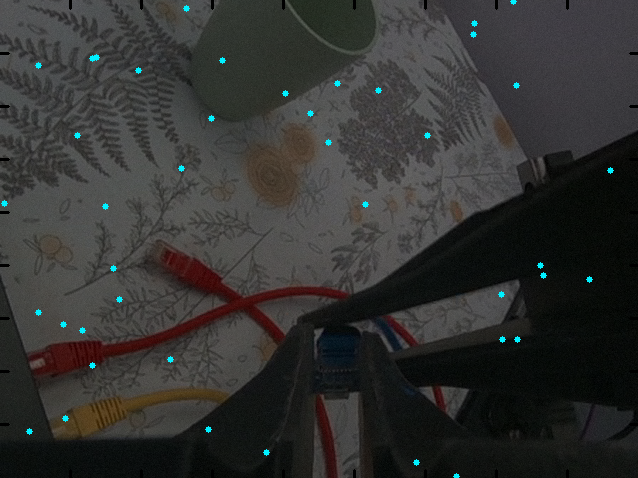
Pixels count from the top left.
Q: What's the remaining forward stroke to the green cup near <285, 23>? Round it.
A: Looks like 19 cm.
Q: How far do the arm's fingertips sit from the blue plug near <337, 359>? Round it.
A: About 1 cm from the blue plug near <337, 359>.
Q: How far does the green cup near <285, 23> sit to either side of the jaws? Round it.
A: Probably 3 cm to the left.
